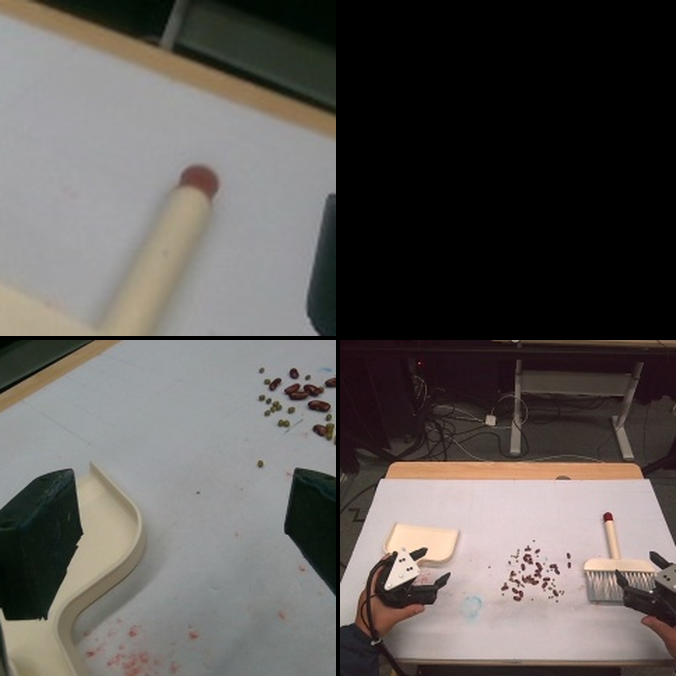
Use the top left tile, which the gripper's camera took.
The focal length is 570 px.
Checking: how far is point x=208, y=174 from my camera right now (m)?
0.338 meters
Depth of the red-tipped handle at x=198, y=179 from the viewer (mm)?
330 millimeters
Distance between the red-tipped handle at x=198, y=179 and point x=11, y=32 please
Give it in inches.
8.2 inches
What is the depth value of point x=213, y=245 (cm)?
30.8 centimeters
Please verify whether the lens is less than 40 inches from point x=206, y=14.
no
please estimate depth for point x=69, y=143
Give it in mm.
342 millimeters
